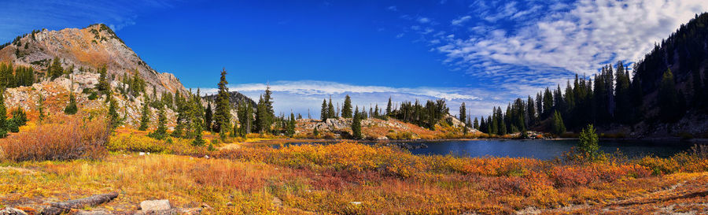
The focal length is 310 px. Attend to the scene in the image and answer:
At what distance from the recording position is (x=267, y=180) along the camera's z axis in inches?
560

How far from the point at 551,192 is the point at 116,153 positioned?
2546 centimetres

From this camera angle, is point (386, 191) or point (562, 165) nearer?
point (386, 191)

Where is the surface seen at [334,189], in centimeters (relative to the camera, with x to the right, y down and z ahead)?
(-83, 352, 1341)

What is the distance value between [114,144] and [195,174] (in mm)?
15042

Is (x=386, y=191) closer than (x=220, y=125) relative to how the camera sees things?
Yes

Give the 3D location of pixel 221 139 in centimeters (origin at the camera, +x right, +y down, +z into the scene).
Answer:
(-2622, 638, 6159)

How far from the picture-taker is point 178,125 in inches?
2055

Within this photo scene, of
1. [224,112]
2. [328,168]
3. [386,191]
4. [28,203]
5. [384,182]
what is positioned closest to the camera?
[28,203]

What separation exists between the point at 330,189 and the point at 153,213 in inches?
272

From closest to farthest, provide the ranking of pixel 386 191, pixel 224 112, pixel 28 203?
pixel 28 203, pixel 386 191, pixel 224 112

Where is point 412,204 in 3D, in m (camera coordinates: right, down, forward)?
(2.01, 3.32, 10.69)

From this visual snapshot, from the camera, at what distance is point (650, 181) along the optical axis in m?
14.3

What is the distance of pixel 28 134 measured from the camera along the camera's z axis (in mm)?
15070

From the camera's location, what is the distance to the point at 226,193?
11367mm

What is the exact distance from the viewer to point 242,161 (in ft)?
68.9

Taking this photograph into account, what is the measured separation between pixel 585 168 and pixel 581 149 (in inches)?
317

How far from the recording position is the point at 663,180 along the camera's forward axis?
14.5 metres

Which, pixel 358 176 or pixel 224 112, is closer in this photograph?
pixel 358 176

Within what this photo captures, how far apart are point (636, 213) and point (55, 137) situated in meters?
23.0

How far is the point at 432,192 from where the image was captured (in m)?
12.6

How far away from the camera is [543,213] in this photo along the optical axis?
9.56 m

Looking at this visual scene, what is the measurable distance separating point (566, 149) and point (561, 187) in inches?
2426
